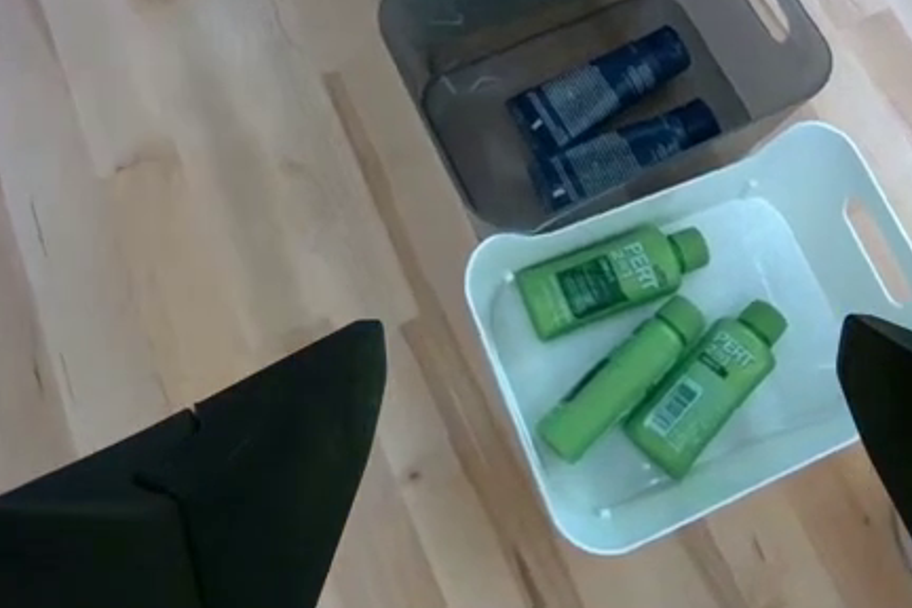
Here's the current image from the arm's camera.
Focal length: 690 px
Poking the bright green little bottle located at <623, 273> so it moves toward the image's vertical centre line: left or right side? right
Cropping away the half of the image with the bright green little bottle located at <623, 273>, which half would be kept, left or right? left
